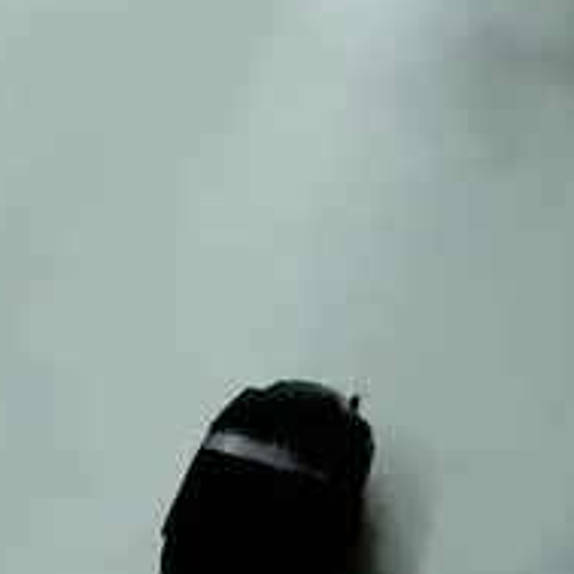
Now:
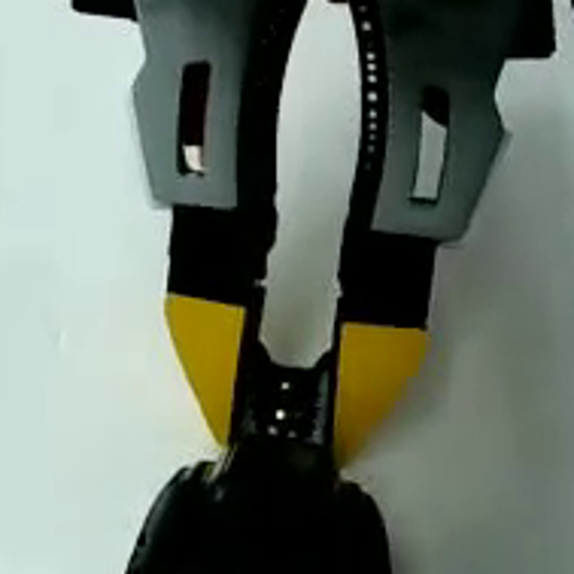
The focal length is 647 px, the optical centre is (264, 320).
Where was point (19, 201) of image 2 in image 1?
[178, 215]
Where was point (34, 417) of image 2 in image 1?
[171, 360]
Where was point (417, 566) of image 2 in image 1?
[432, 493]
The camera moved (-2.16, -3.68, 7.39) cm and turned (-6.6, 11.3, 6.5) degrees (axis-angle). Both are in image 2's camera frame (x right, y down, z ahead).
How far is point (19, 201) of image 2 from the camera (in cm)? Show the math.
Match in image 1: (178, 215)
Lens distortion: too large to triangulate
Depth by eye: about 23.4 cm
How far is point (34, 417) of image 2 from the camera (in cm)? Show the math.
Match in image 1: (171, 360)
Lens distortion: too large to triangulate
Depth by eye: about 19.1 cm
